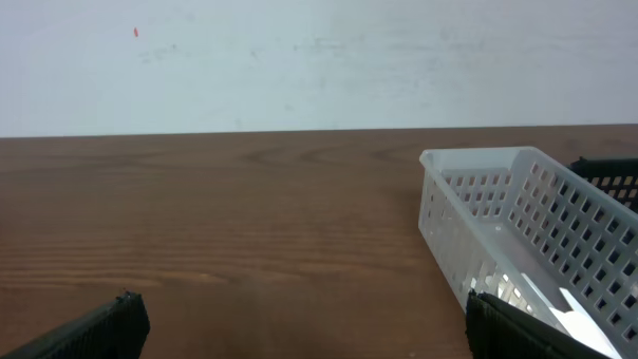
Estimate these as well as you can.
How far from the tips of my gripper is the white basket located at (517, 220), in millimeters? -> 362mm
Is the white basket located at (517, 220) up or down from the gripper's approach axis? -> down
